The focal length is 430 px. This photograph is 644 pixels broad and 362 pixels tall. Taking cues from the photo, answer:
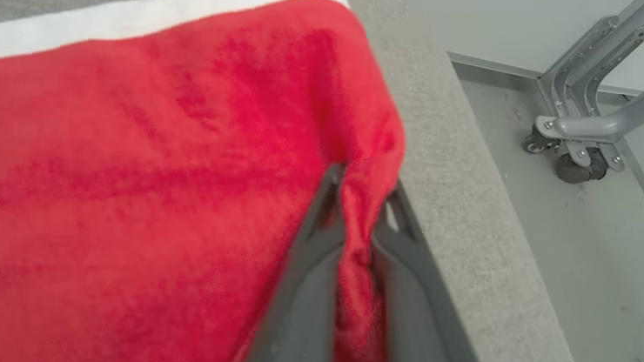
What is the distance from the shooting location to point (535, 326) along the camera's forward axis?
0.188 metres

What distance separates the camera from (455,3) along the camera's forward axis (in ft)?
2.256

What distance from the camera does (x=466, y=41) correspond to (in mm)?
776

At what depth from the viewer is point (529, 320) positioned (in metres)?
0.189

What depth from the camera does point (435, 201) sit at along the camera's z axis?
0.201 m

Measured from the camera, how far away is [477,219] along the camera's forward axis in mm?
207
